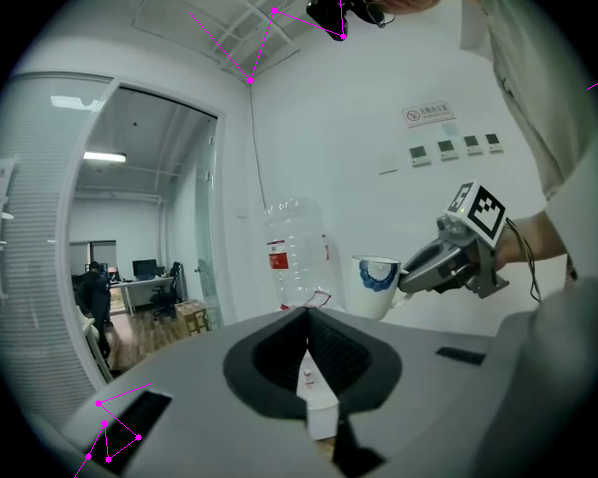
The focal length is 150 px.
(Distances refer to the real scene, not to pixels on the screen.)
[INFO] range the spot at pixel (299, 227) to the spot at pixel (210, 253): 758 millimeters.
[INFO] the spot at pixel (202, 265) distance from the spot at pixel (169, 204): 3426 millimeters.
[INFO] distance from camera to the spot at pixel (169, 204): 3120 millimeters.
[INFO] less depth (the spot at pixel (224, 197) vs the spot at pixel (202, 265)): The spot at pixel (224, 197).
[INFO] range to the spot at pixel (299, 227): 515 millimeters.
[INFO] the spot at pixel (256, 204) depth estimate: 1050 millimeters.
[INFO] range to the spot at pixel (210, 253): 930 millimeters.
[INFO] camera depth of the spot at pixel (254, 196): 1068 millimeters.
